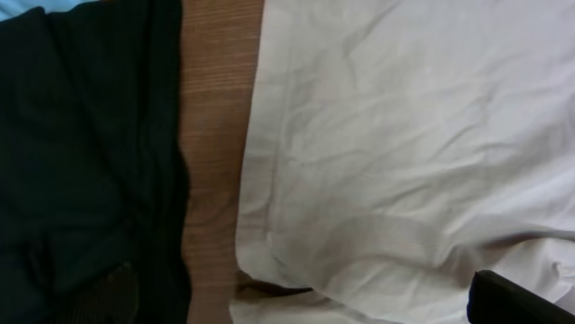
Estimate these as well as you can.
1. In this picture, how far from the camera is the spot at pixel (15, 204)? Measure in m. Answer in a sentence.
The z-distance from the camera to the spot at pixel (15, 204) is 0.293 m.
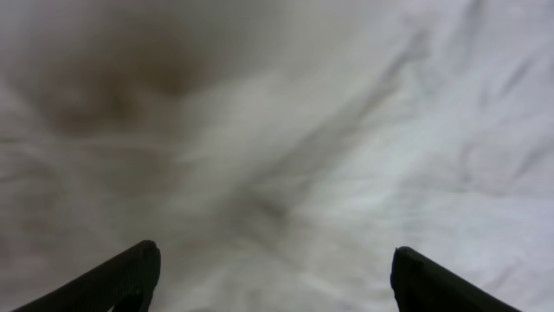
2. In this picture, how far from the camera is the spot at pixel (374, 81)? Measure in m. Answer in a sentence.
The z-distance from the camera to the spot at pixel (374, 81) is 0.163 m.
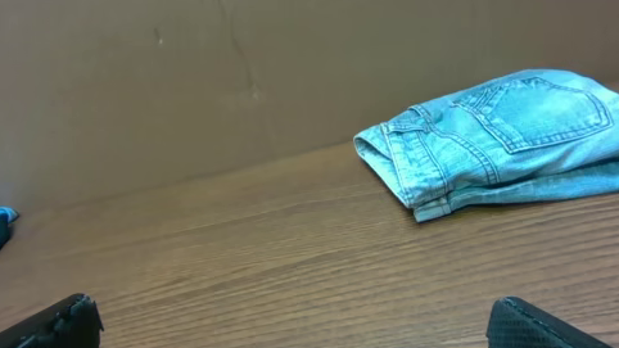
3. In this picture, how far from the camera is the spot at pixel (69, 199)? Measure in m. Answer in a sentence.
The z-distance from the camera to the spot at pixel (69, 199) is 0.710 m.
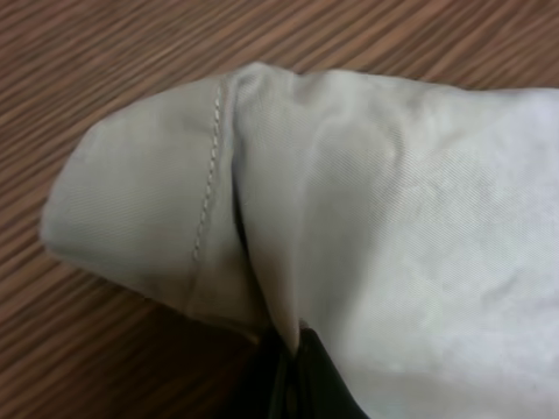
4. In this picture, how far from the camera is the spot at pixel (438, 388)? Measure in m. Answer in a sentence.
The z-distance from the camera to the spot at pixel (438, 388) is 0.100 m.
